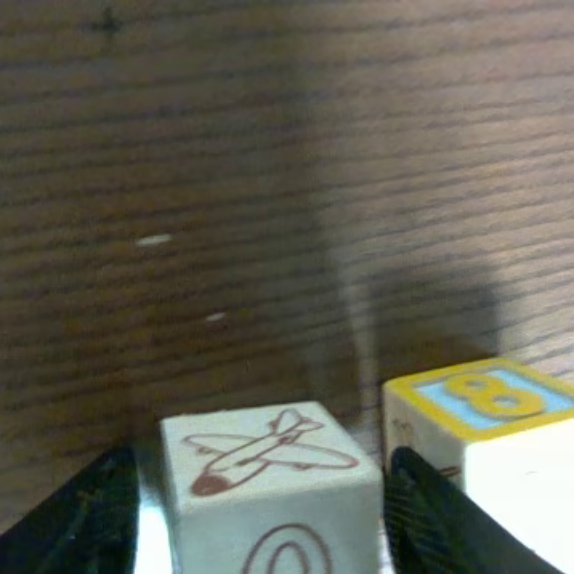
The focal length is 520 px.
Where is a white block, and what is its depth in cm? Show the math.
Position in the image: (273, 475)
Edges: (167, 489), (380, 489)
Span in the image = 380 - 167 = 213 px
Actual span ≈ 3.0 cm
Depth = focal length * actual span / span in the image = 520 * 3.0 / 213 = 7.3 cm
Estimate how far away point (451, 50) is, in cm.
10.0
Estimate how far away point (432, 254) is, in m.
0.106
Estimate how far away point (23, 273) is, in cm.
8.7
